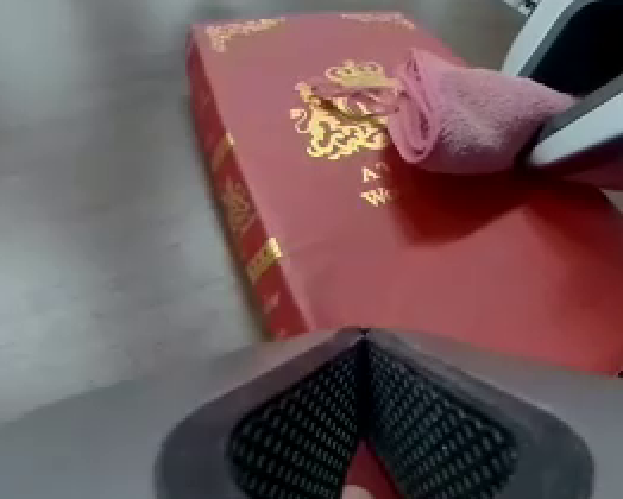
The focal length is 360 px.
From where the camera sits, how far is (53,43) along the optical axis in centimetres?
25.4

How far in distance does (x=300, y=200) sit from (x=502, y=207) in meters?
0.092

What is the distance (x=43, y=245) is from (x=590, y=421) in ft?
0.721

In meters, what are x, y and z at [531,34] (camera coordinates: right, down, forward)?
(0.112, -0.106, 0.138)

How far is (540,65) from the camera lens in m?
0.137

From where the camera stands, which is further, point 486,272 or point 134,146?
point 134,146

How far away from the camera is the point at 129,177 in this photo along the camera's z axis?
195 millimetres

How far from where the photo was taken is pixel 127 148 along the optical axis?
0.673ft

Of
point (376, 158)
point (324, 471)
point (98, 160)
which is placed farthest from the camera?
point (98, 160)

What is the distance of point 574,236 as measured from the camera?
14.1 cm

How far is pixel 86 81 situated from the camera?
233 mm

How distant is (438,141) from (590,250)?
0.093 meters

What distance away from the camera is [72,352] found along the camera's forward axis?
0.488 ft

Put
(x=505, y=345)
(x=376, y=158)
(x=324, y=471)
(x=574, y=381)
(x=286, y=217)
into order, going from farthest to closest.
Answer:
(x=376, y=158), (x=286, y=217), (x=505, y=345), (x=324, y=471), (x=574, y=381)

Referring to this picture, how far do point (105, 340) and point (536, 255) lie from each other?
18.7 centimetres

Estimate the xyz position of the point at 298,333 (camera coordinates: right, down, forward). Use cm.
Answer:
(-0.5, 2.8, 12.4)

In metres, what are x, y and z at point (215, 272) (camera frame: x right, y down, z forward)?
(-0.045, 0.011, 0.174)

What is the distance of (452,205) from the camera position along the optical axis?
15.0 centimetres

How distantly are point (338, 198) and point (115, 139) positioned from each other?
154mm

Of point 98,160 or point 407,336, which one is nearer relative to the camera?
point 407,336

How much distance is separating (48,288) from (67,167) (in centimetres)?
7.6

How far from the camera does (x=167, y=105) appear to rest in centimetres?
22.7

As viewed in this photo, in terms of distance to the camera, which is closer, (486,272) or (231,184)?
(486,272)
